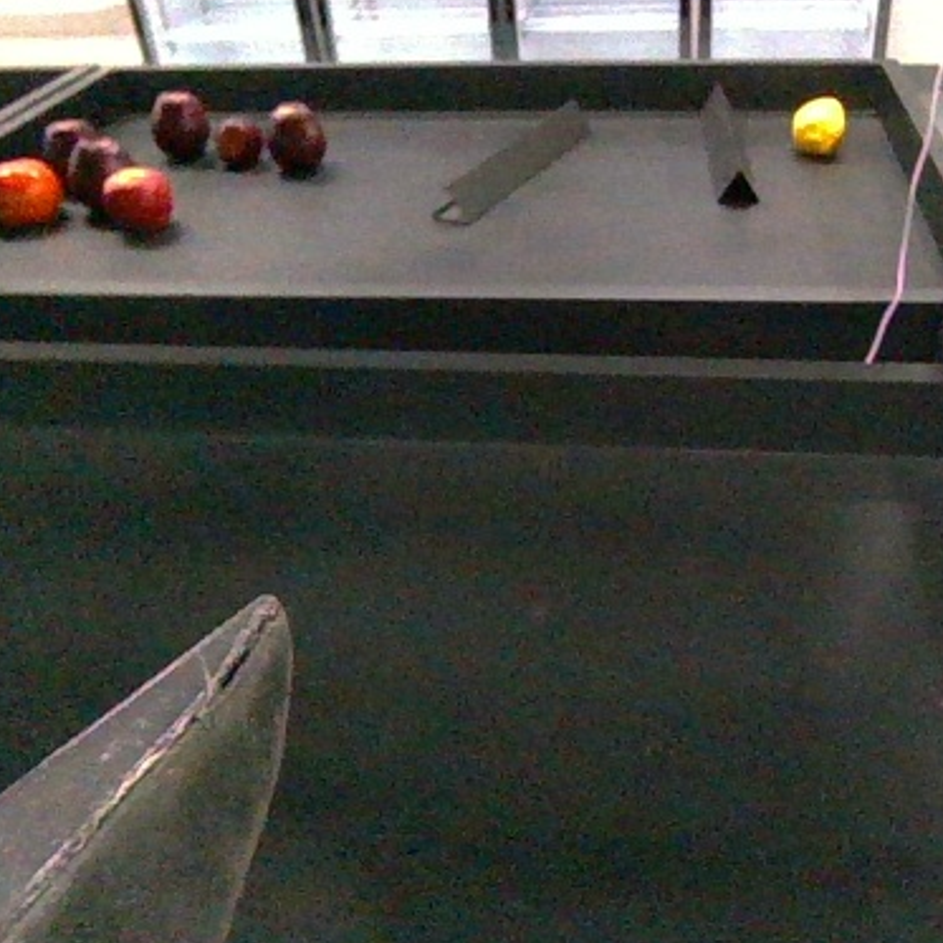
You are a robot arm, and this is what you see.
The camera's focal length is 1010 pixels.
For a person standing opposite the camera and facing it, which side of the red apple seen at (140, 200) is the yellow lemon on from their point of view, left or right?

left

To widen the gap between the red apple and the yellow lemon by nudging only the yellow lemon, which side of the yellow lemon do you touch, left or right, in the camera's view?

left

